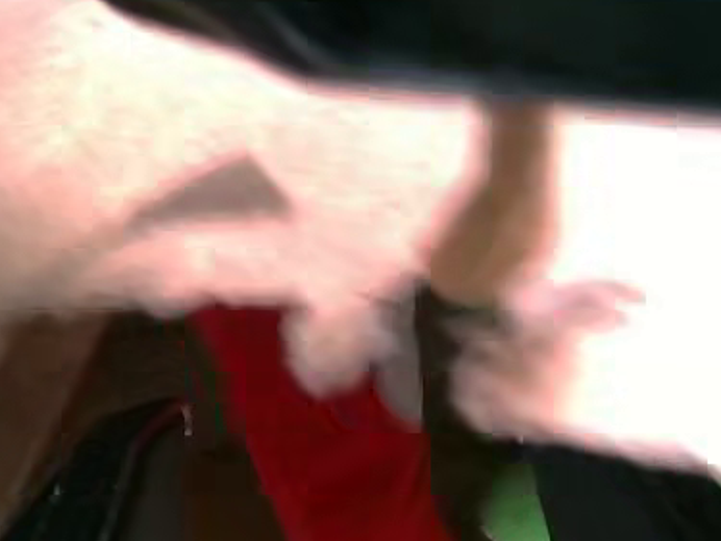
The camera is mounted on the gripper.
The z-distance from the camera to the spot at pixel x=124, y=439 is 0.080 m.
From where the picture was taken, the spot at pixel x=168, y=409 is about 0.090 m away.
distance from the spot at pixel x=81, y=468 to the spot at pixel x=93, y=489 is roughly 0.004 m
